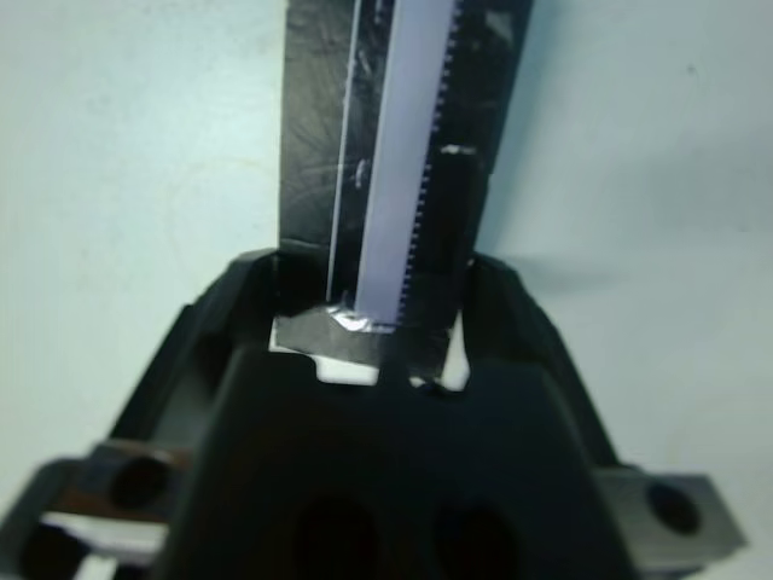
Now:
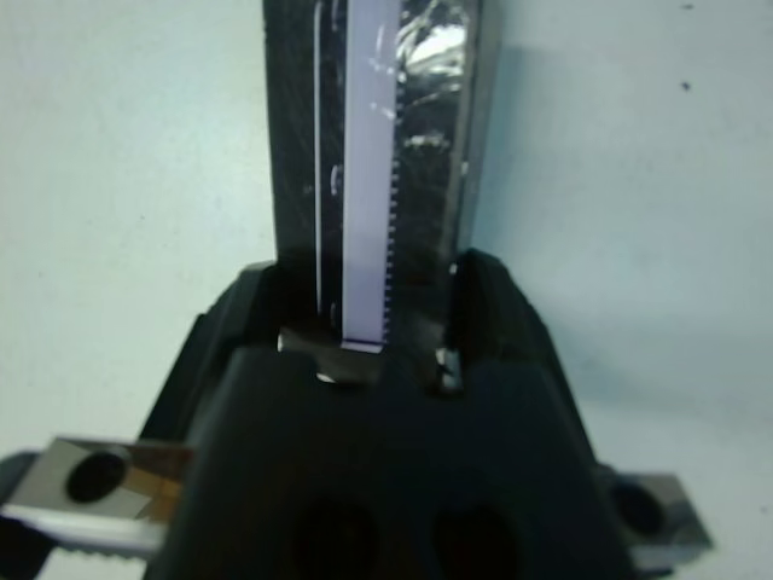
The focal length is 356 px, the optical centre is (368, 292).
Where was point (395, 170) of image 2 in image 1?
moved
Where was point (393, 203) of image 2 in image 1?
moved
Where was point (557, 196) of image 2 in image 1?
out of view
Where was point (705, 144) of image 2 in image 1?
out of view
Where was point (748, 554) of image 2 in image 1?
out of view
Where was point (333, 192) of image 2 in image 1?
moved
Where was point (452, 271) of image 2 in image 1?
moved
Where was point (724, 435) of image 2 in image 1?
out of view
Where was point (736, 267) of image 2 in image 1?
out of view
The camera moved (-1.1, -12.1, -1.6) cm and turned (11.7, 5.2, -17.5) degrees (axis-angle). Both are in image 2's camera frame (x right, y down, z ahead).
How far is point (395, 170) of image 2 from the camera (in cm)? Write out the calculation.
Same point in image 1: it moved, so can't triangulate
Estimated depth ~ 8.9 cm
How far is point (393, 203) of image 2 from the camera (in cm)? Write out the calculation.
Same point in image 1: it moved, so can't triangulate
Estimated depth ~ 9.2 cm
